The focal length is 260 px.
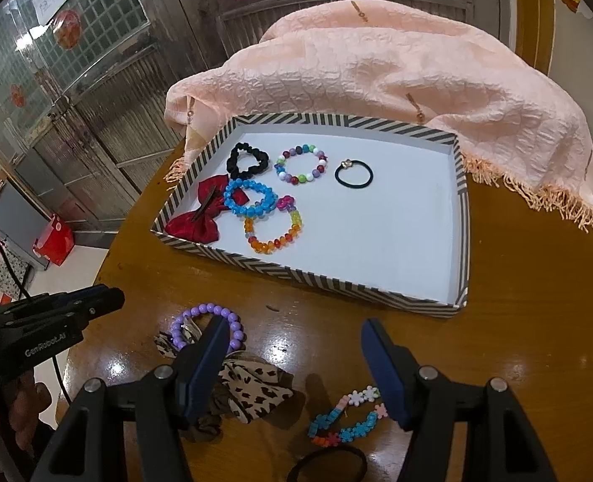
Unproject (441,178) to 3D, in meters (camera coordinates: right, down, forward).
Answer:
(0.174, -0.077, 0.267)

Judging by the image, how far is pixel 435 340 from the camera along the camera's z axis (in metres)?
0.181

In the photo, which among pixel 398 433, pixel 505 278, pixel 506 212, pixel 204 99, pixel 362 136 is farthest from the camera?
pixel 204 99

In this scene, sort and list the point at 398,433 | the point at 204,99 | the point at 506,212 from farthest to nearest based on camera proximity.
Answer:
the point at 204,99 → the point at 506,212 → the point at 398,433

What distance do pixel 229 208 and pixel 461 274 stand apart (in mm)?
247

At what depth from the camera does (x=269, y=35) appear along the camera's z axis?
45.3cm

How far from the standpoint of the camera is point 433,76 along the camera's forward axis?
0.825 feet

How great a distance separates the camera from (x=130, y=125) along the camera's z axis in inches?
31.68

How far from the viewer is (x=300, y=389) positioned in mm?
182

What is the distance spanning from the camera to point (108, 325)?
0.253 m

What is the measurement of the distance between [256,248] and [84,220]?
2231mm

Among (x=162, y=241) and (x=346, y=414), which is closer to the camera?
(x=346, y=414)

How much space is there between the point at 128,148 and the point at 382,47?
1086 millimetres

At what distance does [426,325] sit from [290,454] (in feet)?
0.511

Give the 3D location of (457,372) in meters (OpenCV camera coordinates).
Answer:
(0.134, 0.107, 0.161)

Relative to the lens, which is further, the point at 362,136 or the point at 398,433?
the point at 362,136

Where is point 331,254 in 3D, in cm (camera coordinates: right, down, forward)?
(3.3, 1.2, 24.4)

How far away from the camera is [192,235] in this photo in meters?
0.270

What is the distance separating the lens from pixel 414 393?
63 millimetres

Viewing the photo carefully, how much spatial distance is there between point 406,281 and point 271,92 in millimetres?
310

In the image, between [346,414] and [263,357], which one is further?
[263,357]

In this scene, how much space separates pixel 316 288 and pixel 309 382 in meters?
0.084

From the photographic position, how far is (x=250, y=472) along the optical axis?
0.145 metres
